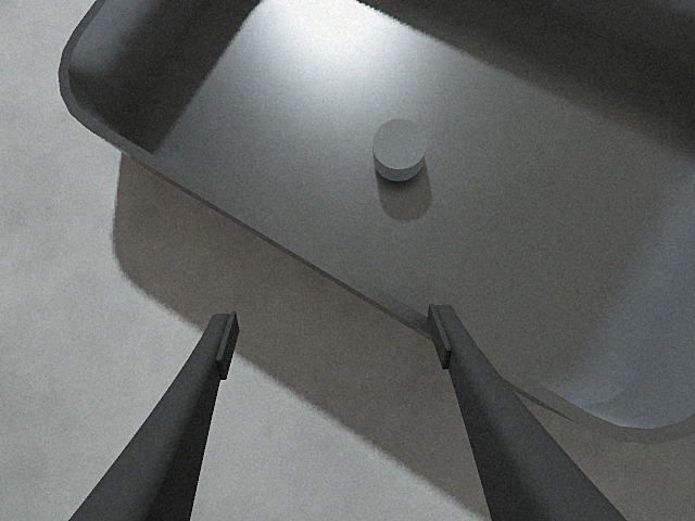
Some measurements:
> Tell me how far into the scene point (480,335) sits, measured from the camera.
19.3 centimeters
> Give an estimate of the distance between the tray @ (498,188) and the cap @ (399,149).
5.5 centimeters
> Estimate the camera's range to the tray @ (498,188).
20.4 centimeters
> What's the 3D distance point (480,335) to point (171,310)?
15.6 centimeters
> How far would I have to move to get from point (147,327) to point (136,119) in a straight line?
11.7 centimeters
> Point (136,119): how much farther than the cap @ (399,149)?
3.4 centimeters
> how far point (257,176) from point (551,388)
17.7 centimeters
